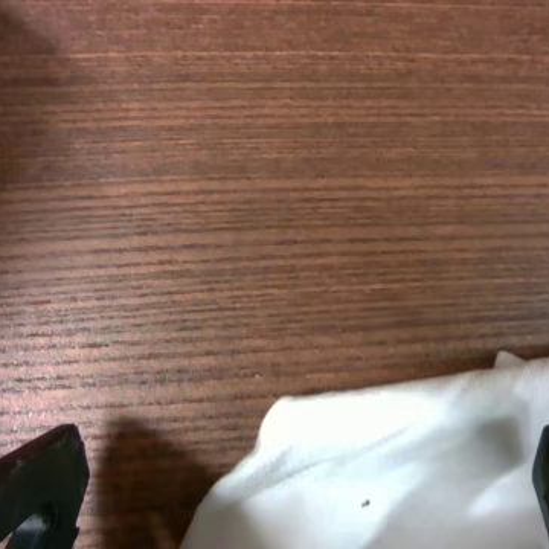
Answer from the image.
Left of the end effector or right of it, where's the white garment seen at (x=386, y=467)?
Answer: Right.
